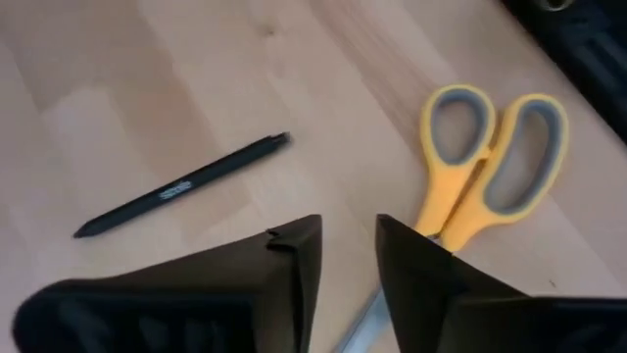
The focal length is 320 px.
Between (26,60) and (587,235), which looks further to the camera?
(26,60)

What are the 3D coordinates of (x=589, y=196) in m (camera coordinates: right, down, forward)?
(0.145, 0.009, 0.167)

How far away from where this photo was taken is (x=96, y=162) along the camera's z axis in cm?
20.5

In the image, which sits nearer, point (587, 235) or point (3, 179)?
point (587, 235)

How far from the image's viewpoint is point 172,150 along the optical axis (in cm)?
19.9

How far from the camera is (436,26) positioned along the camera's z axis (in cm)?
19.0

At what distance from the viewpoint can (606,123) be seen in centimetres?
17.1

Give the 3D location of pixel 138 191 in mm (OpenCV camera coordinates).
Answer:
(-112, 7, 198)

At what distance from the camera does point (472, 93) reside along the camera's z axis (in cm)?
17.1

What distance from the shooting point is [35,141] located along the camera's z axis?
0.213 meters

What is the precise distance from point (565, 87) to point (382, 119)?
0.338 feet

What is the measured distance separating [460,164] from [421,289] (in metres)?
0.117

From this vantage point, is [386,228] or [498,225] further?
[498,225]

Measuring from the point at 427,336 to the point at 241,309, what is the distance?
0.164ft

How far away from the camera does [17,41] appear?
0.226 meters

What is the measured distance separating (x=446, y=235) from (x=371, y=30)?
0.423ft

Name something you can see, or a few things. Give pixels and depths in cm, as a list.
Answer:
- yellow-handled scissors (485, 167): 16.9 cm

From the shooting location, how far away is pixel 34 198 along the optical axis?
0.207m
